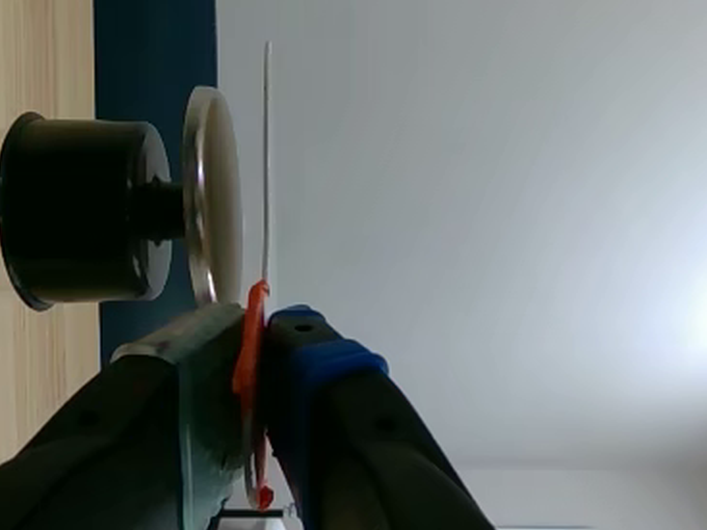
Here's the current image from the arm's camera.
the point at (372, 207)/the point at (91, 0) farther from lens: The point at (372, 207).
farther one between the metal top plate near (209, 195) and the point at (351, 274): The point at (351, 274).
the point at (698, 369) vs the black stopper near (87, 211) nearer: The black stopper near (87, 211).
